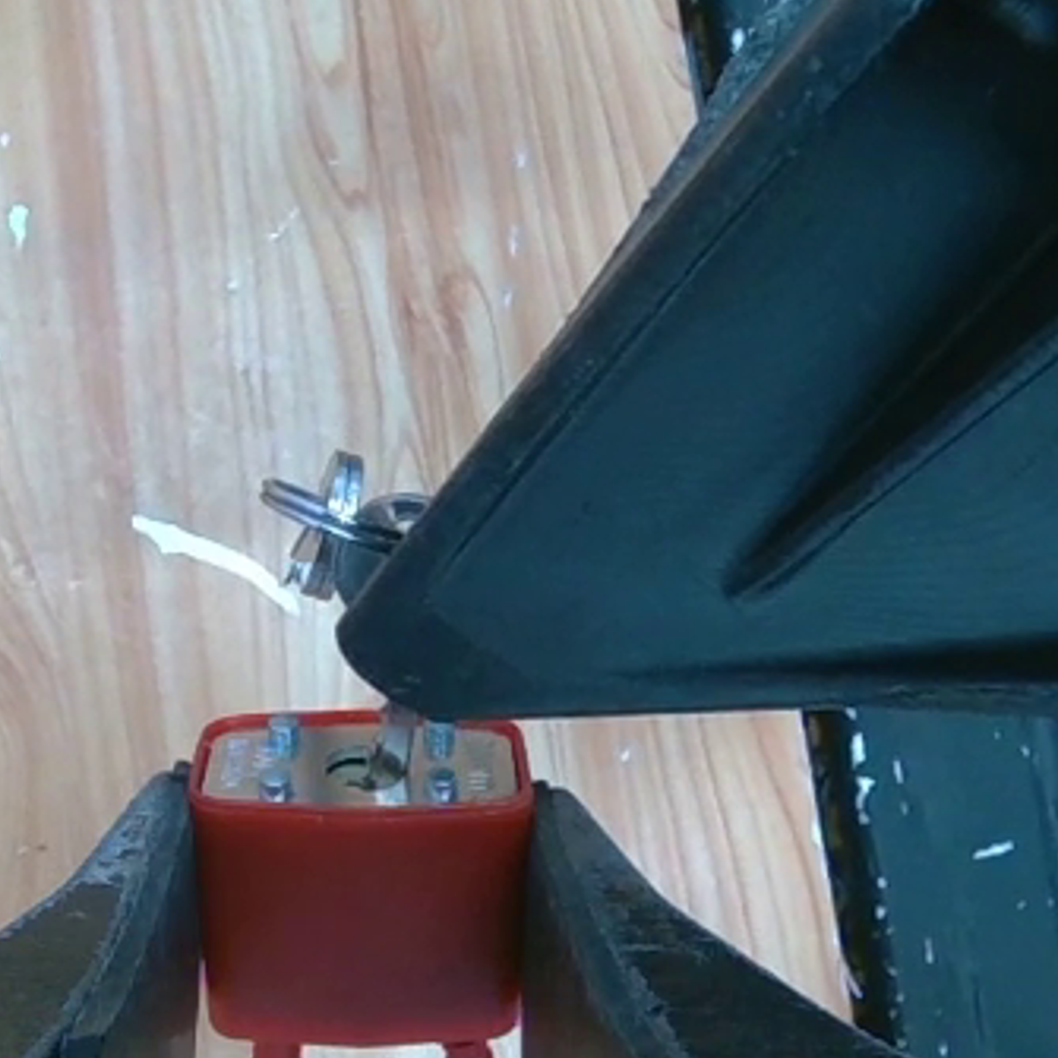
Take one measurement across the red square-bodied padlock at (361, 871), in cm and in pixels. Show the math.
True span ~ 3.4 cm
Endpoints: (361, 712), (361, 1046)
Apparent span = 1046 - 712 = 334 px
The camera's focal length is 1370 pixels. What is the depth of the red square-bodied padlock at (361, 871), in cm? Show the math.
Distance from the camera = focal length * true span / apparent span = 1370 * 3.4 / 334 = 13.9 cm
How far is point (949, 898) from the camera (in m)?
0.276
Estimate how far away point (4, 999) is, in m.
0.087
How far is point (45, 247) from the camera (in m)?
0.249
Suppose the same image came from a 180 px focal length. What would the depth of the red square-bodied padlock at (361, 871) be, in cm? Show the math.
Distance from the camera = focal length * true span / apparent span = 180 * 3.4 / 334 = 1.8 cm
